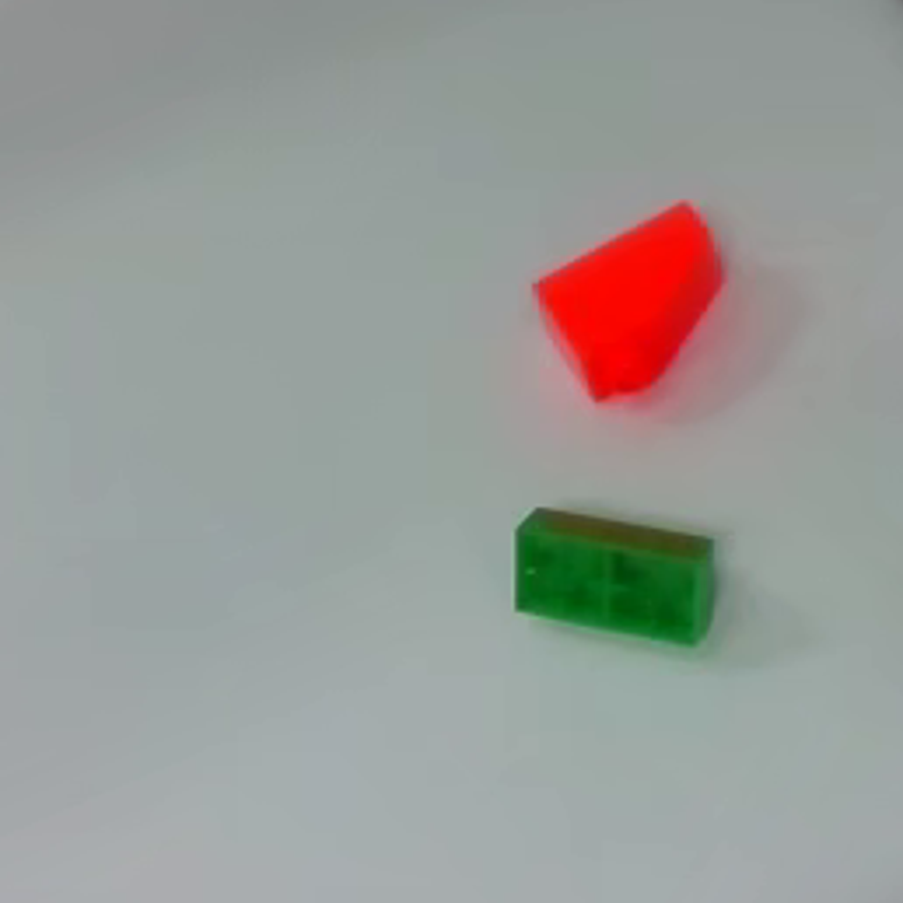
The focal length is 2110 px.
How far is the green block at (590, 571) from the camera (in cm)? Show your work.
Physical size ≈ 3.3 cm
Edges: (515, 558), (712, 594)
Size in the image = √((712 - 515)² + (594 - 558)²) = 200 px
Distance from the camera = focal length · physical size / size in the image = 2110 · 3.3 / 200 = 34.8 cm
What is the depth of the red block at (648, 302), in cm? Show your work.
Physical size ≈ 3.2 cm
Edges: (567, 348), (719, 263)
Size in the image = √((719 - 567)² + (348 - 263)²) = 174 px
Distance from the camera = focal length · physical size / size in the image = 2110 · 3.2 / 174 = 38.8 cm
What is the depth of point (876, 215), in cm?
38.0
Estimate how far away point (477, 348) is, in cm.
38.7
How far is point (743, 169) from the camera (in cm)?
39.3
